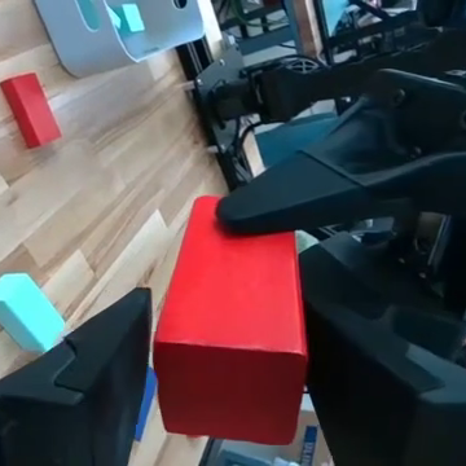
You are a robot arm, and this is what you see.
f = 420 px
Which would be closer to the fingertips, the teal block @ [16, 303] or the red block @ [229, 341]? Answer: the red block
